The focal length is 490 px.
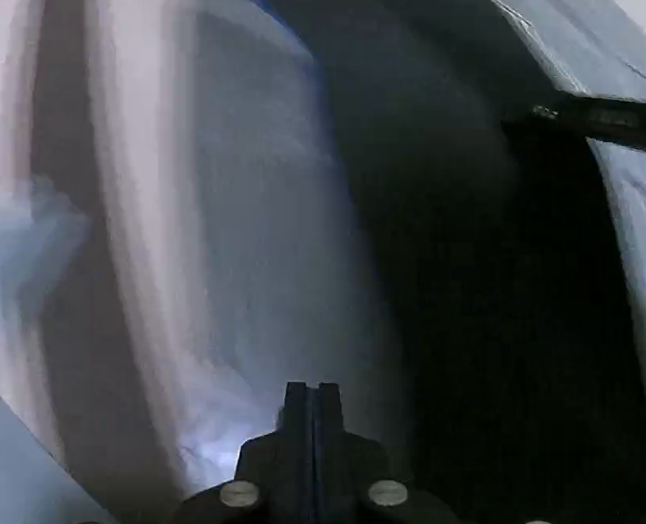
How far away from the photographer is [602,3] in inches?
32.72

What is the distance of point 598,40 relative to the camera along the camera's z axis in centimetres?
61.9

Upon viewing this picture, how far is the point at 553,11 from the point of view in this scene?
0.588 meters

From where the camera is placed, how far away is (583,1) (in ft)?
2.433

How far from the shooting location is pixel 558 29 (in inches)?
21.48

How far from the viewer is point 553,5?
61.1cm
